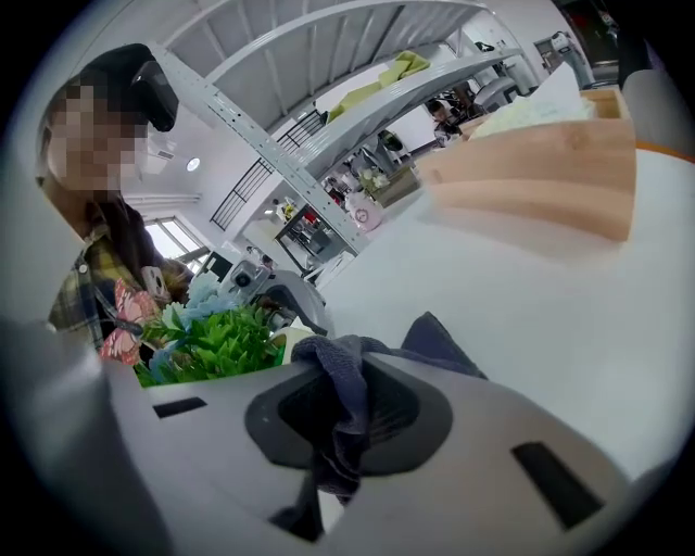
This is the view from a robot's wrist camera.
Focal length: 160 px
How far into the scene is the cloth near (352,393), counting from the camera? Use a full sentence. The cloth near (352,393) is at a depth of 6.6cm.
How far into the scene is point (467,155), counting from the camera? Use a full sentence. Point (467,155) is at a depth of 12.3cm.
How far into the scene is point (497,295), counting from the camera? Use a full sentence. Point (497,295) is at a depth of 9.7cm.
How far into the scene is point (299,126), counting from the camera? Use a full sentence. Point (299,126) is at a depth of 499.1cm.
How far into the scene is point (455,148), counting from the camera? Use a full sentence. Point (455,148) is at a depth of 12.8cm.
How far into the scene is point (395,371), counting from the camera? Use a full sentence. Point (395,371) is at a depth of 6.8cm.
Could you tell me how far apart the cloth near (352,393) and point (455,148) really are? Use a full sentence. Point (455,148) lies at a distance from the cloth near (352,393) of about 22.2cm.
